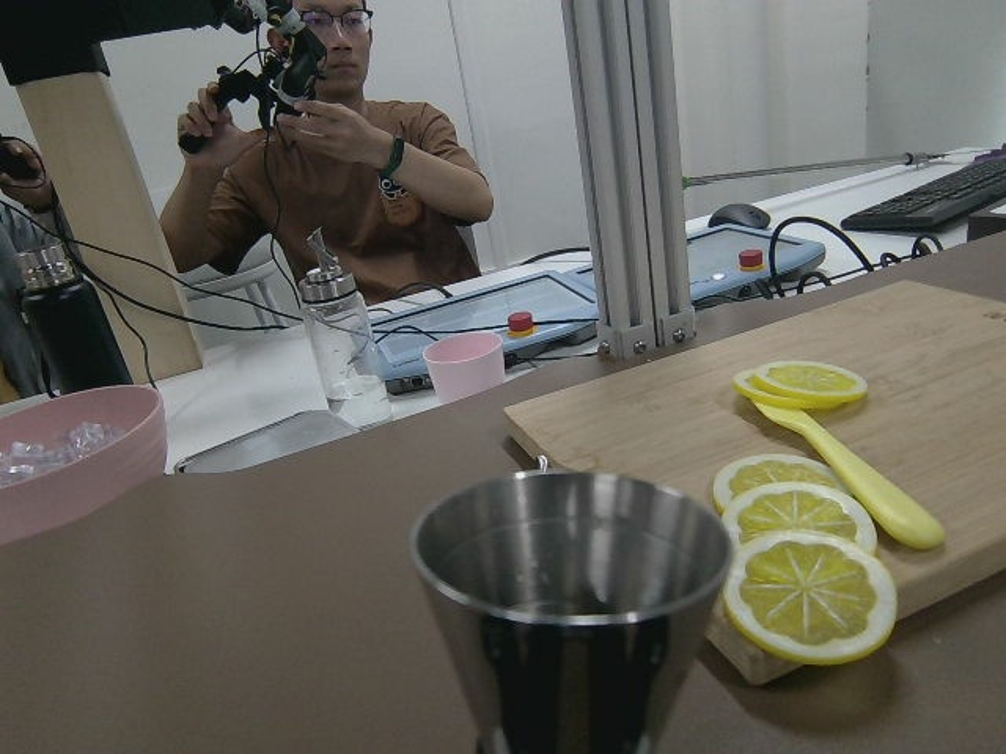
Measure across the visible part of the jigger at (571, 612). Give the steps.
Physical size ≈ 5.6 cm
Opposite edges: (434, 612), (708, 612)
Size in pixels = 708 - 434 = 274 px
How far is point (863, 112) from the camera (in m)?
2.122
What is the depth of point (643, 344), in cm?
51.8
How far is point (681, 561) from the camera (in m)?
0.175
